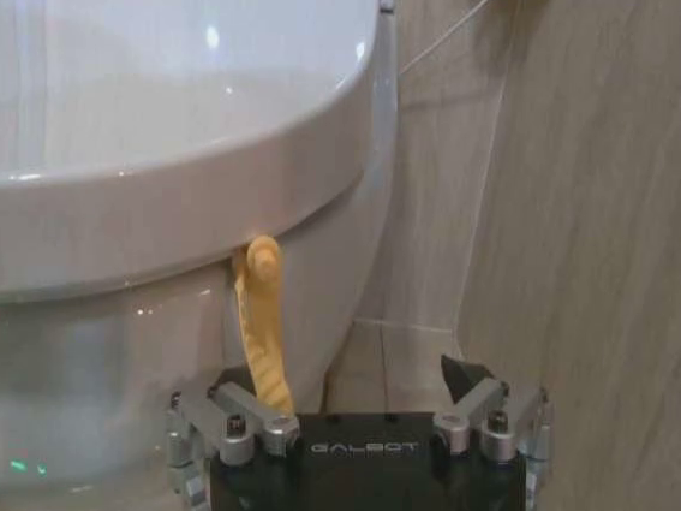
Query: Judging by depth only, is the surface at column 574, row 409 nearer to the viewer than the surface at column 135, row 267? (Y/N)
Result: N
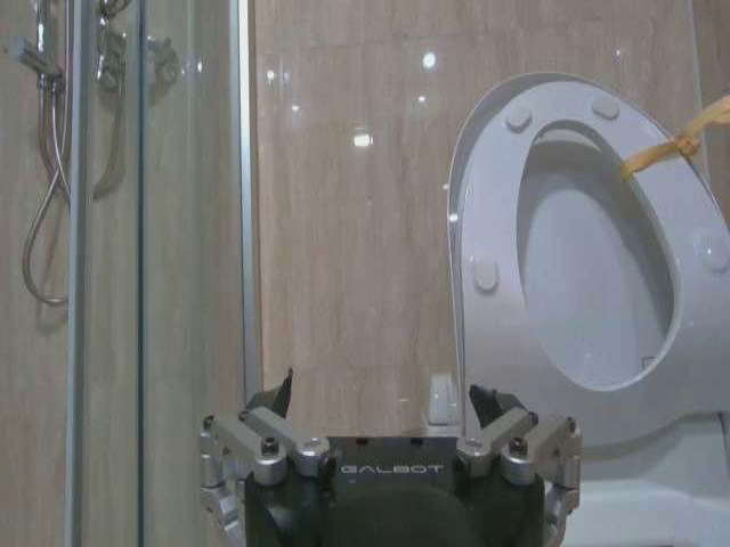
Query: Judging by depth only, is the surface at column 132, row 429 nearer to the viewer than the surface at column 567, row 228? (Y/N)
Result: Y
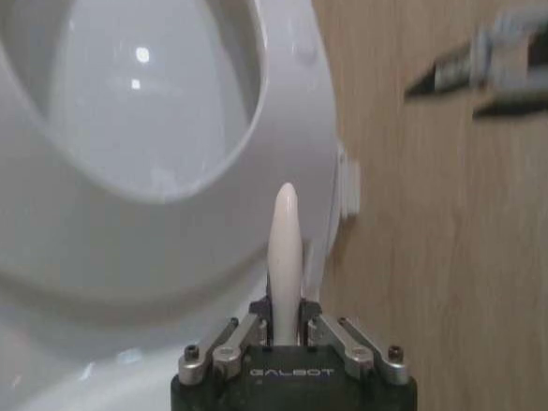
Query: Judging by depth only, is the surface at column 201, row 255 nearer to the viewer than the brush at pixel column 286, row 253? (Y/N)
Result: N
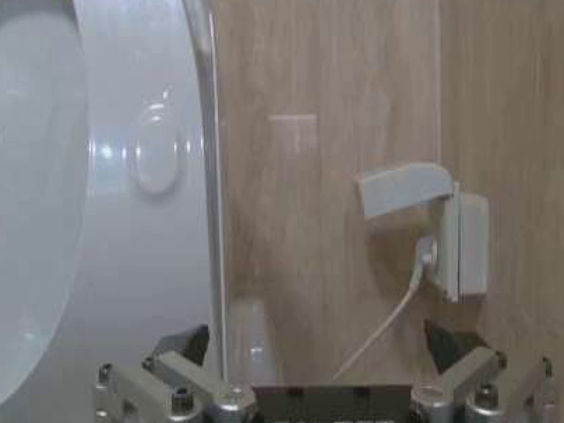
Query: Judging by depth only, is the surface at column 17, row 155 nearer to the viewer than the lid at pixel column 151, row 137? (Y/N)
Result: N
